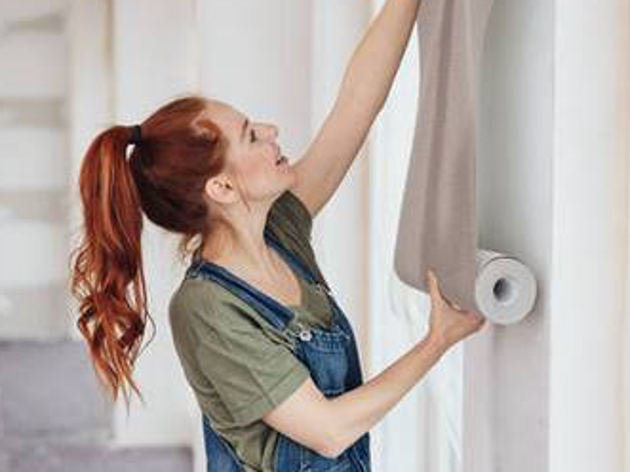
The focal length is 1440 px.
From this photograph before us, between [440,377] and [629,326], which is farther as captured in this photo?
[440,377]

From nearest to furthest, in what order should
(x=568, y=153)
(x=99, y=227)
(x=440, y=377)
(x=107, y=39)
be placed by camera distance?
(x=568, y=153) → (x=99, y=227) → (x=440, y=377) → (x=107, y=39)

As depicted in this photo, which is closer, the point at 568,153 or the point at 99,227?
the point at 568,153

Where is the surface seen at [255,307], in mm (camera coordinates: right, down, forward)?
(-80, 97, 1977)

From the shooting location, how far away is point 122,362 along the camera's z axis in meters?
2.03

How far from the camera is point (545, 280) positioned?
1705mm

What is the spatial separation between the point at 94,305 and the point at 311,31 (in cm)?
161

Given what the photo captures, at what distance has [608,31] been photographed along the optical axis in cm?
166

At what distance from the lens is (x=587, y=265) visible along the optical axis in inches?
66.5

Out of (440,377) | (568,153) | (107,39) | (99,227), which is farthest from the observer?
(107,39)

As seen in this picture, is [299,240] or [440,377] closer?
[299,240]

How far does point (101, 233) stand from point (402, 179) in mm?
1031

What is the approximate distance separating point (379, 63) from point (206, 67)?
1415 millimetres

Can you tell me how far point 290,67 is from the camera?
3.45m

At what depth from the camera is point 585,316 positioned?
170 cm

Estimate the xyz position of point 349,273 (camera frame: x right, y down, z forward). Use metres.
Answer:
(0.07, 0.08, 3.15)

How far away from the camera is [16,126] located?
30.3 feet

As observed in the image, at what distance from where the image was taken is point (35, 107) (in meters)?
9.23

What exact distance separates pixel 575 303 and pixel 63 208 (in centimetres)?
785

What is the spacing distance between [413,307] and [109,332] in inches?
36.6

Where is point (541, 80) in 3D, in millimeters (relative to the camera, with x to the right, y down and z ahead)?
(268, -183, 1695)

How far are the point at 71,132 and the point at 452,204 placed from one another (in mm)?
7497

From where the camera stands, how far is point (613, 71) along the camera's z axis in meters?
1.66
